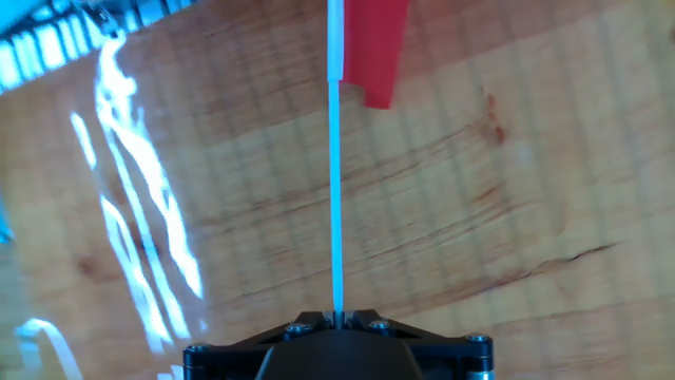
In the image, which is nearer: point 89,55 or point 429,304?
point 429,304

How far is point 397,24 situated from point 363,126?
110 millimetres

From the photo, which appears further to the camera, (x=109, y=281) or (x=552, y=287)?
(x=109, y=281)

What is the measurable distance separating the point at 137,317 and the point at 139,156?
0.214m

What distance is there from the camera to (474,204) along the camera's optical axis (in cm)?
50.0

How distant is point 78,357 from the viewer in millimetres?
674

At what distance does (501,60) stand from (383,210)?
19.5cm

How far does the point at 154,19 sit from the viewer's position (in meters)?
0.578

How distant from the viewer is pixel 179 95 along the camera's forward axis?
1.901ft

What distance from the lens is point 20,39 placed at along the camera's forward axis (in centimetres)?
63.6

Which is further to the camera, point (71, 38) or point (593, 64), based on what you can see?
point (71, 38)

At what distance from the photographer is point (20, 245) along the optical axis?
0.679 metres

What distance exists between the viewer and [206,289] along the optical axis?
23.67 inches

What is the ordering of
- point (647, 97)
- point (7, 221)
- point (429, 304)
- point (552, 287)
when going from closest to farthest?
point (647, 97) < point (552, 287) < point (429, 304) < point (7, 221)

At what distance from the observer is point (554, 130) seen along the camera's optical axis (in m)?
0.469

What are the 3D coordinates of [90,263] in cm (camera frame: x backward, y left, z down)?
(-64.9, 34.1, 9.0)

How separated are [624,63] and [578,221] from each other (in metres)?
0.153

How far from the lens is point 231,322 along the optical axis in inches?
23.49

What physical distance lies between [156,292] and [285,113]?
0.293 m

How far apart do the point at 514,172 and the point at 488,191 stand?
0.031m

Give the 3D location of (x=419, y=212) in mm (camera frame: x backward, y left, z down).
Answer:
(-517, -84, 17)

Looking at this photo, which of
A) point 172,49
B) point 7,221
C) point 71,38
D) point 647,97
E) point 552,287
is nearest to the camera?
point 647,97

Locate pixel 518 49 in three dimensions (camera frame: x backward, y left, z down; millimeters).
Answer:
(-468, -173, -144)
